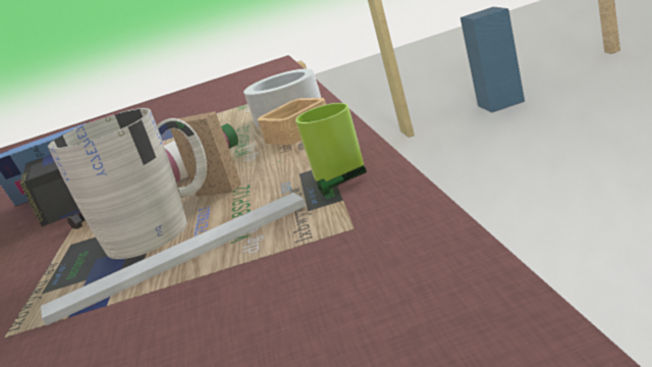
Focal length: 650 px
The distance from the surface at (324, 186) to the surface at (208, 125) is 14.4 cm.
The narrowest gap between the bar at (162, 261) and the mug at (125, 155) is 2.9 cm.
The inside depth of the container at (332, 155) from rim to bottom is 5.8 cm.
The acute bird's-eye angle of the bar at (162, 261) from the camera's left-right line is 26°.
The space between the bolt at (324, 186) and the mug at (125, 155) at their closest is 11.5 cm.
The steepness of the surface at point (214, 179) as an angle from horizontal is 90°.
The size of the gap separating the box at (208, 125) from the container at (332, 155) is 8.8 cm.
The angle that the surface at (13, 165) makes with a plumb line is 31°.
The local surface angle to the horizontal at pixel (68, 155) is 89°.
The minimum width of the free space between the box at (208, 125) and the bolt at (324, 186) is 11.5 cm.
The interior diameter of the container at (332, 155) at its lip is 4.9 cm.
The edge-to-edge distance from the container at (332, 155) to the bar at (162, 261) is 3.6 cm.
